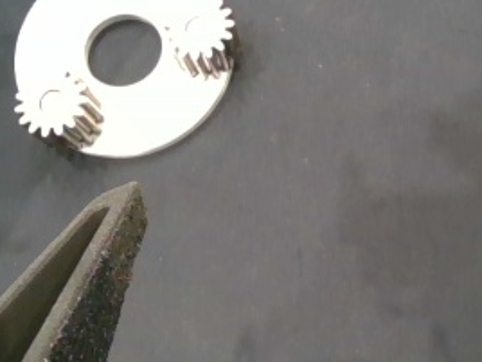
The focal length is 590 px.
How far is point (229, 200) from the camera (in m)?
0.35
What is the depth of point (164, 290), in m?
0.34
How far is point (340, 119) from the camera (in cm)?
35.4
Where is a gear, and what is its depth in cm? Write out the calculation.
Location: (58, 110)
Edges: (30, 129), (98, 101)
Size in the image = sqrt((98 - 30)^2 + (129 - 101)^2) = 74 px
Physical size ≈ 4.1 cm
Distance = focal length * physical size / size in the image = 590 * 4.1 / 74 = 32.7 cm
